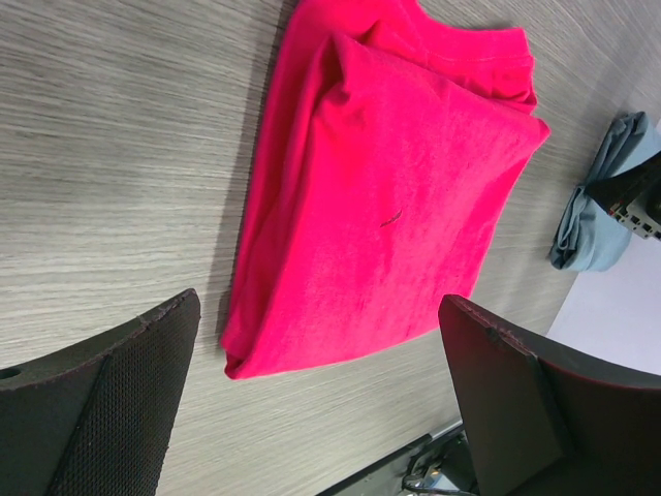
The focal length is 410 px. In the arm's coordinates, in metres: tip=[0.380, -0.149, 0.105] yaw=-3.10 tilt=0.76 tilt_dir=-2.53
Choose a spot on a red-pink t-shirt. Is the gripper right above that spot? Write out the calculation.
Red-pink t-shirt: pixel (400, 134)
Where the gripper would land: (214, 220)
Offset right in the image ≈ 0.083 m
Offset up in the image ≈ 0.042 m
Image right, in the arm's axes = (cos(yaw), sin(yaw)) = (cos(-3.10), sin(-3.10)) = (-0.999, -0.042)
Image up, in the arm's axes = (-sin(yaw), cos(yaw)) = (0.042, -0.999)
Move = offset right × image right + offset up × image up = 0.083 × (-0.999, -0.042) + 0.042 × (0.042, -0.999) = (-0.081, -0.045) m
New position = tip + move = (0.380, -0.149) + (-0.081, -0.045) = (0.299, -0.194) m
Distance to move = √((-0.081)² + (-0.045)²) = 0.093 m
Lined up (within 0.02 m)? 0.093 ≥ 0.02, so no
